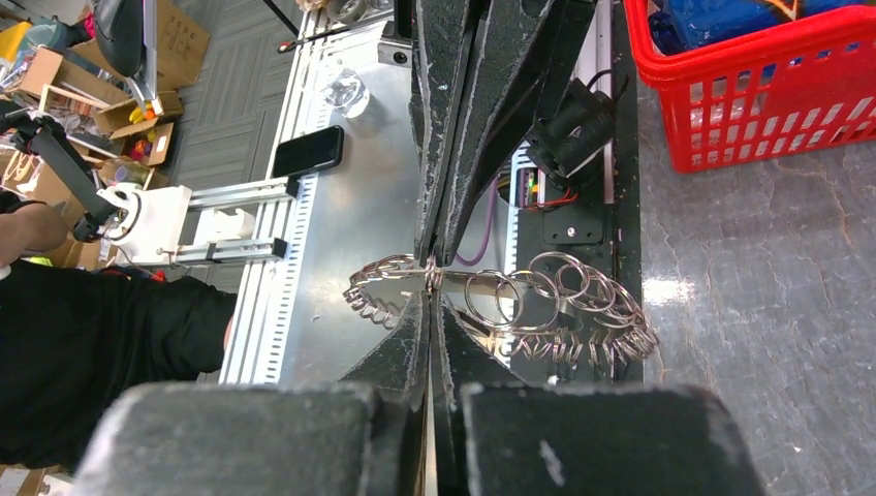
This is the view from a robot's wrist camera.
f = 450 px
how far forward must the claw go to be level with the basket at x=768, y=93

230 millimeters

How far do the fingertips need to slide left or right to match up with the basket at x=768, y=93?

right by 264 millimeters

